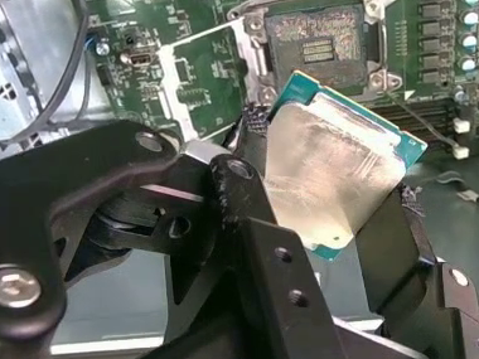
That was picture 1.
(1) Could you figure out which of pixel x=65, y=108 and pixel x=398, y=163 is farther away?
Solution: pixel x=65, y=108
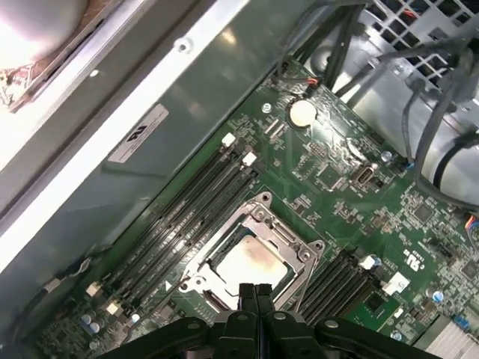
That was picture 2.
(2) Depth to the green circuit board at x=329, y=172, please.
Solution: 231 mm
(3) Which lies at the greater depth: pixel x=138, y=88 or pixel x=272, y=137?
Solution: pixel x=272, y=137
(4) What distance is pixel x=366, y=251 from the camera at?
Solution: 230 mm
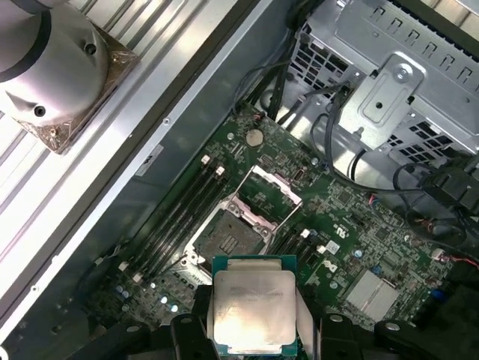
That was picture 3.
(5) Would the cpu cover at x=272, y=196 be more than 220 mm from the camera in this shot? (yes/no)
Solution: yes
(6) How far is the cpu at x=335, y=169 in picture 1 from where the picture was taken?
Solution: 144 mm
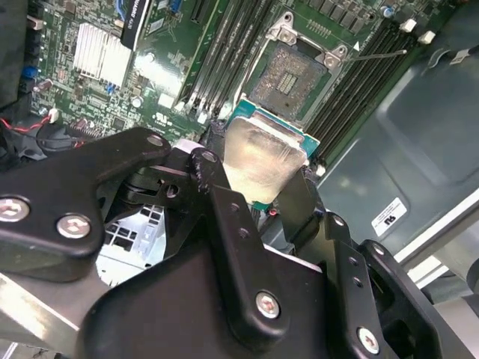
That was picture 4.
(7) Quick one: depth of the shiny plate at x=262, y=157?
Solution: 145 mm
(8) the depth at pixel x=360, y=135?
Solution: 298 mm
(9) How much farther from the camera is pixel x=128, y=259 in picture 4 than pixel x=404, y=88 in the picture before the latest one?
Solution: 42 mm
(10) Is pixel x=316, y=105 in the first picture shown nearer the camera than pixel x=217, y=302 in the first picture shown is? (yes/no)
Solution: no
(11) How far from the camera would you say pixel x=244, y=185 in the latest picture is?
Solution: 155 mm
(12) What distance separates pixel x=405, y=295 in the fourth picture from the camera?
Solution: 93 mm
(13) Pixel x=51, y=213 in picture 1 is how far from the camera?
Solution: 78 mm
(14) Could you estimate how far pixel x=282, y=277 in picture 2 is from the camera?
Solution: 222 mm
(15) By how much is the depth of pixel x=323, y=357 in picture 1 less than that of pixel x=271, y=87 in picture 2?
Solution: 163 mm
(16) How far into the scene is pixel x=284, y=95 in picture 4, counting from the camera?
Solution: 279 mm
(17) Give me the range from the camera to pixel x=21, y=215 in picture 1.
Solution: 74 mm
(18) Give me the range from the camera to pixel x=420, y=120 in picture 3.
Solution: 272 mm
